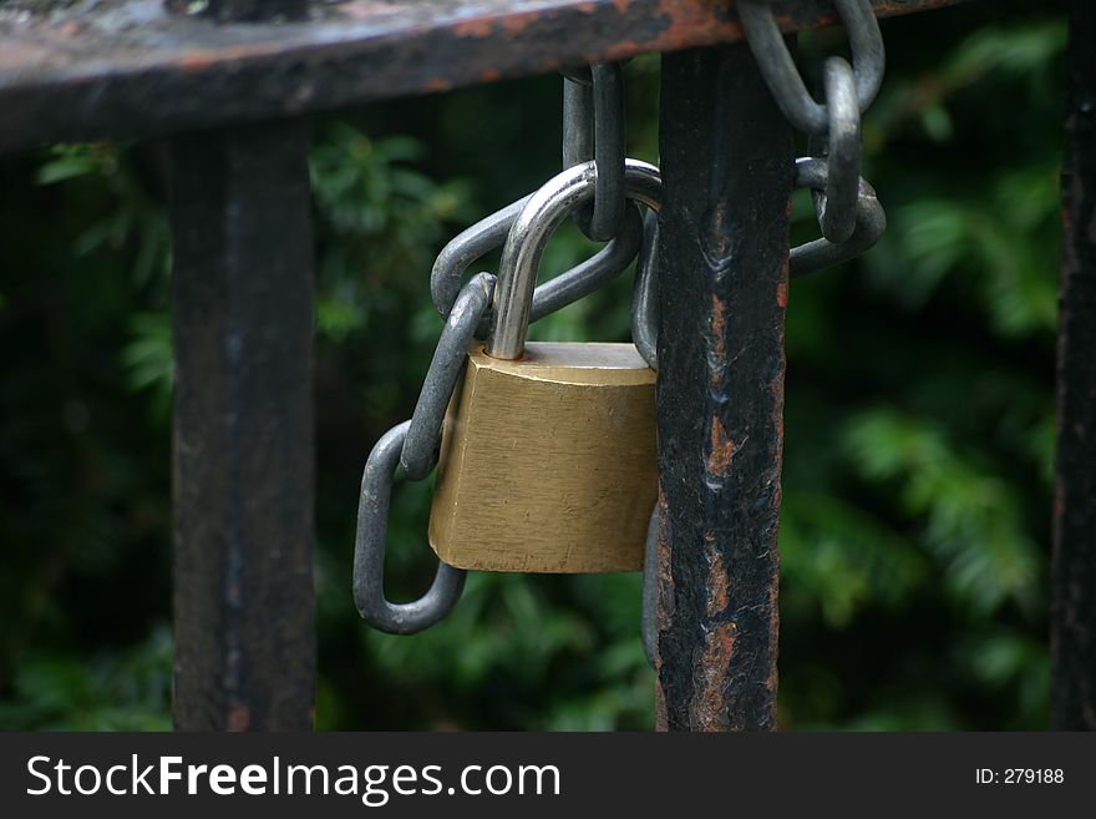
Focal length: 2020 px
Q1. How wide does the hand have to open to take the vertical iron bar at pixel <722, 389>?
1. 11 millimeters
2. 24 millimeters
3. 5 millimeters
4. 53 millimeters
A1. 2.

Q2. Estimate the physical length of the steel shackle at pixel <538, 237> from the picture.
1. 255 millimeters
2. 82 millimeters
3. 46 millimeters
4. 144 millimeters
A2. 3.

Q3. So how far is the chain link at pixel <597, 143> from the vertical iron bar at pixel <722, 389>?
1. 53 millimeters
2. 28 millimeters
A3. 1.

Q4. Determine the physical width of the brass padlock at pixel <549, 428>.
1. 118 millimeters
2. 72 millimeters
3. 43 millimeters
4. 26 millimeters
A4. 3.

